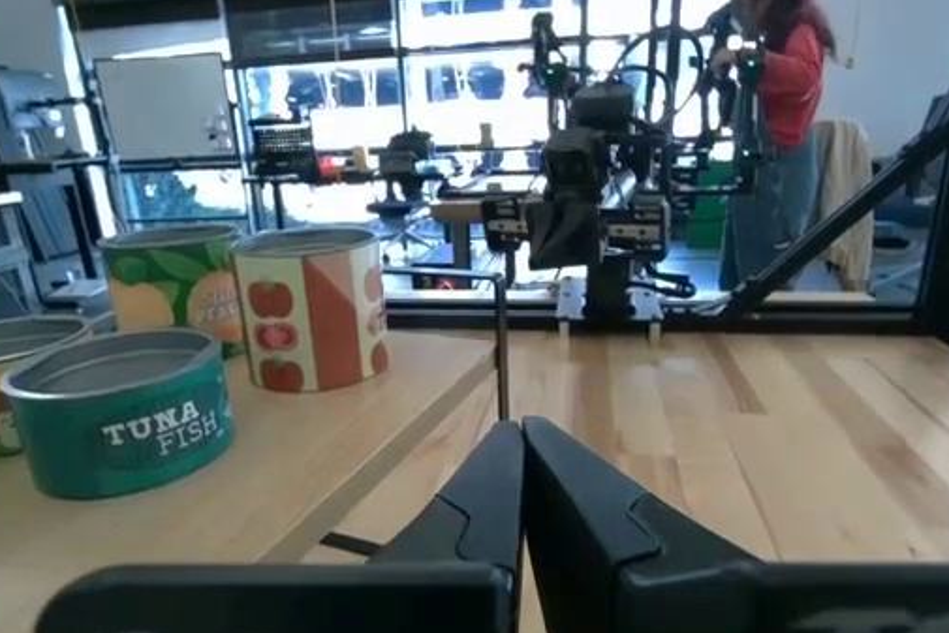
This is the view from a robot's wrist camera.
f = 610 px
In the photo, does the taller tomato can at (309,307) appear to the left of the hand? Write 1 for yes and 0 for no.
1
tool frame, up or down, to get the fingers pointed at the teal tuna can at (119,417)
Down.
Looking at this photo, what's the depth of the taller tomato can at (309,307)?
About 9.3 inches.
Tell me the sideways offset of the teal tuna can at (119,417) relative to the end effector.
Left: 4.3 inches.
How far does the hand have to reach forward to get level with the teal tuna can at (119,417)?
About 2.3 inches.
